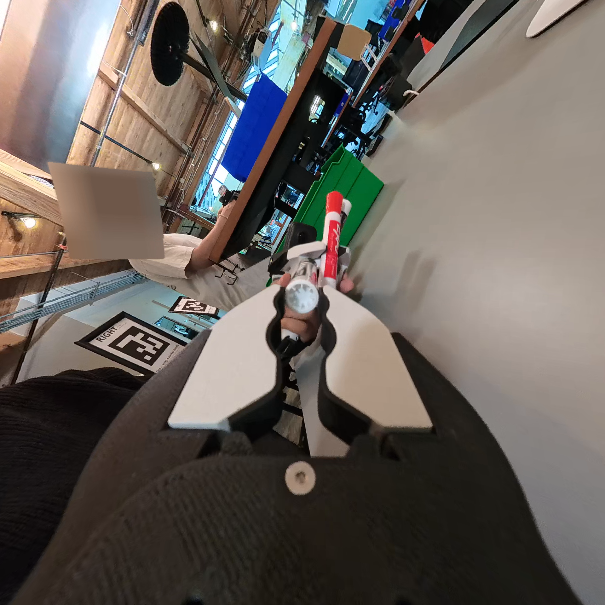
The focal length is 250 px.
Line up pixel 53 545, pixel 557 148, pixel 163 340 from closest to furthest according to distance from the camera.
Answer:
pixel 53 545
pixel 557 148
pixel 163 340

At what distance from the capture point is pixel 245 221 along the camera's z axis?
0.835m

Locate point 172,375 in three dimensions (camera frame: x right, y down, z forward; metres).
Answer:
(-0.039, 0.022, 0.077)

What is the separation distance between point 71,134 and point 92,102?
1.785 m

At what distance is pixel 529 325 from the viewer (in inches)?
5.25

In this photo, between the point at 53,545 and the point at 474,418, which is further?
the point at 474,418

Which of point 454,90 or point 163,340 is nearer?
point 454,90

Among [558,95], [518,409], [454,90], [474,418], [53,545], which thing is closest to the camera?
[53,545]

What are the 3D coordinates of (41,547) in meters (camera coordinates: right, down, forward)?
(-0.193, 0.182, 0.188)

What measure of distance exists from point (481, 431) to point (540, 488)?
0.248 feet

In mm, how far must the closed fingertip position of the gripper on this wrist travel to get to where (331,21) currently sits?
938

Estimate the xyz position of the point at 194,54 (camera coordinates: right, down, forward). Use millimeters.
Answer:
(-1746, -4010, 4107)

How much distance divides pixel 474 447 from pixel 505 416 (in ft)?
0.293

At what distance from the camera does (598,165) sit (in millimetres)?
140

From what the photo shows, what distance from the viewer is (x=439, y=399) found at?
0.235 ft

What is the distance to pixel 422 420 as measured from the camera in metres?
0.066

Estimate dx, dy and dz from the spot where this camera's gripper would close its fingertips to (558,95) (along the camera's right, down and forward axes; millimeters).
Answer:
(192, -148, 44)

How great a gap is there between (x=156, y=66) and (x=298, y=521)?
7.379 feet

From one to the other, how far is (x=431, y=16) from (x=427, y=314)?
2.514 metres

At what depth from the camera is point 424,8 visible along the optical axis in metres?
1.626

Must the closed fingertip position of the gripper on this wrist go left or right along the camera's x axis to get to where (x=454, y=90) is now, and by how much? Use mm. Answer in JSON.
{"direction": "right", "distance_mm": 225}

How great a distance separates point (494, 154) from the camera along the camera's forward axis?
22.5cm

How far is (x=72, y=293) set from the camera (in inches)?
146.52

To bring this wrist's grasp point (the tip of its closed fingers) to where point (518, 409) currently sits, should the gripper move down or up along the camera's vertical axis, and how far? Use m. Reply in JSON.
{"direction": "down", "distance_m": 0.058}

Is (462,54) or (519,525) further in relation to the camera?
(462,54)

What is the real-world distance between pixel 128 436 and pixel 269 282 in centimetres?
51.1

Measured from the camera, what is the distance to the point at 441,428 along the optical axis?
0.064 metres
